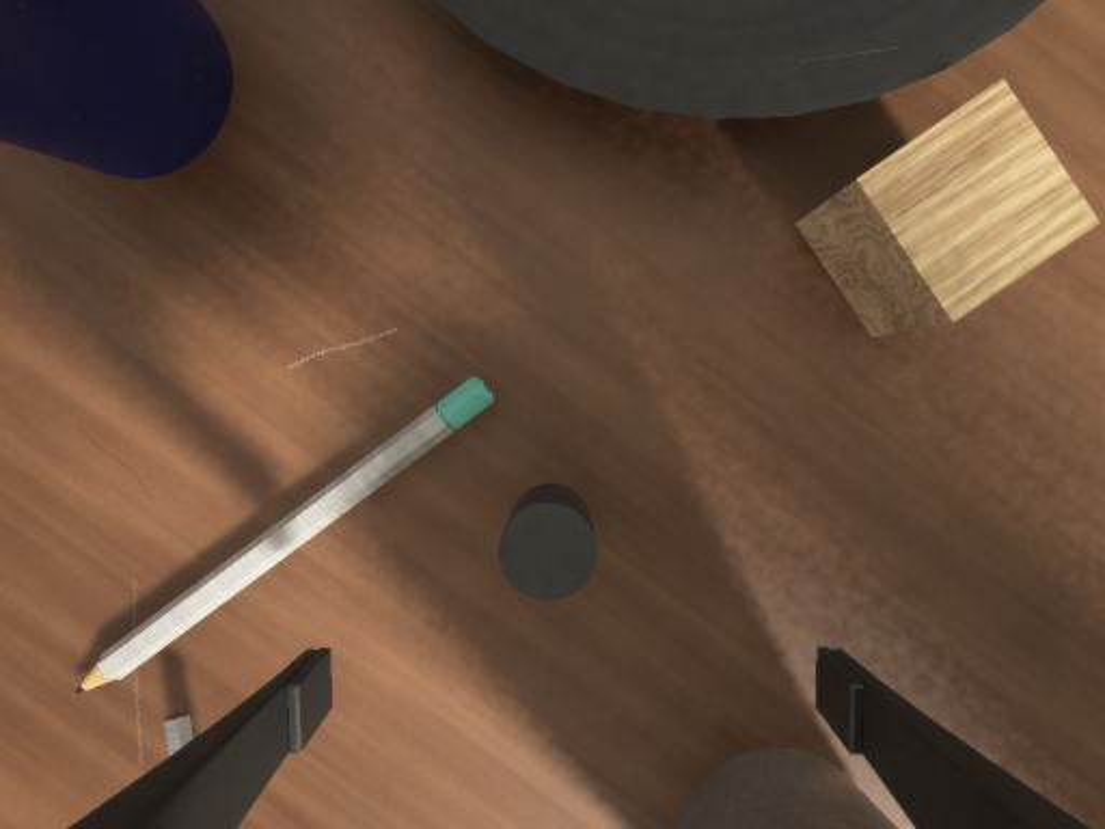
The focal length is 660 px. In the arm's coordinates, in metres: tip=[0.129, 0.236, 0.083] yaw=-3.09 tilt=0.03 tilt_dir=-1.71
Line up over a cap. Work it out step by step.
Cap: pixel (549, 542)
Going straight down, the gripper lands at: (570, 614)
Offset right in the picture ~ -0.005 m
Offset up in the picture ~ 0.024 m
Picture right, in the arm's axes = (cos(yaw), sin(yaw)) = (cos(-3.09), sin(-3.09)) = (-0.999, -0.052)
Picture up, in the arm's axes = (-sin(yaw), cos(yaw)) = (0.052, -0.999)
Move = offset right * picture right + offset up * picture up = -0.005 * (-0.999, -0.052) + 0.024 * (0.052, -0.999) = (0.006, -0.024) m
Target = tip + move = (0.129, 0.236) + (0.006, -0.024) = (0.135, 0.212) m
Length of the move = sqrt(0.006**2 + (-0.024)**2) = 0.025 m
Already lined up (within 0.02 m)? 0.025 >= 0.02, so no
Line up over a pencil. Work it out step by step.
Pencil: pixel (290, 532)
Going straight down, the gripper lands at: (570, 614)
Offset right in the picture ~ -0.067 m
Offset up in the picture ~ 0.022 m
Picture right, in the arm's axes = (cos(yaw), sin(yaw)) = (cos(-3.09), sin(-3.09)) = (-0.999, -0.052)
Picture up, in the arm's axes = (-sin(yaw), cos(yaw)) = (0.052, -0.999)
Move = offset right * picture right + offset up * picture up = -0.067 * (-0.999, -0.052) + 0.022 * (0.052, -0.999) = (0.068, -0.018) m
Target = tip + move = (0.129, 0.236) + (0.068, -0.018) = (0.197, 0.218) m
Length of the move = sqrt(0.068**2 + (-0.018)**2) = 0.070 m
Already lined up (within 0.02 m)? 0.070 >= 0.02, so no
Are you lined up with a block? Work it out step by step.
Block: pixel (948, 219)
Going straight down, the gripper lands at: (570, 614)
Offset right in the picture ~ 0.073 m
Offset up in the picture ~ 0.088 m
Picture right, in the arm's axes = (cos(yaw), sin(yaw)) = (cos(-3.09), sin(-3.09)) = (-0.999, -0.052)
Picture up, in the arm's axes = (-sin(yaw), cos(yaw)) = (0.052, -0.999)
Move = offset right * picture right + offset up * picture up = 0.073 * (-0.999, -0.052) + 0.088 * (0.052, -0.999) = (-0.068, -0.092) m
Target = tip + move = (0.129, 0.236) + (-0.068, -0.092) = (0.061, 0.144) m
Length of the move = sqrt((-0.068)**2 + (-0.092)**2) = 0.114 m
Lined up (within 0.02 m)? 0.114 >= 0.02, so no
